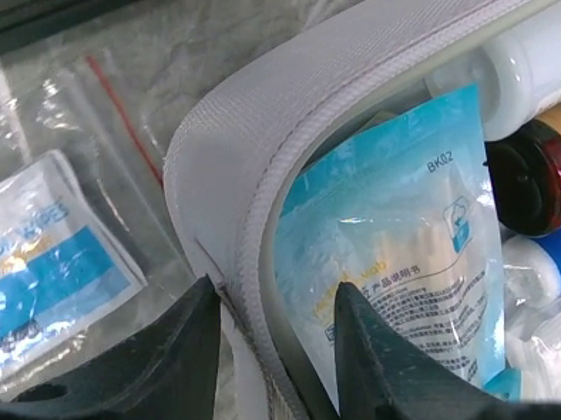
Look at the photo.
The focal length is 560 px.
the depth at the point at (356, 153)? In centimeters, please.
I'd say 16.0 cm.
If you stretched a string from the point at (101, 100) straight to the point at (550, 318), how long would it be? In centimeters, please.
Around 20.1 cm.
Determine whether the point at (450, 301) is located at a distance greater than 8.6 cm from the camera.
yep
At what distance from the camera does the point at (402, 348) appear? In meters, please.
Close to 0.095 m.
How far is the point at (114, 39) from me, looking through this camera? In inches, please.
That's 6.5 in.
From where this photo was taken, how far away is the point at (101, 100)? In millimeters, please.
It's about 168 mm away.
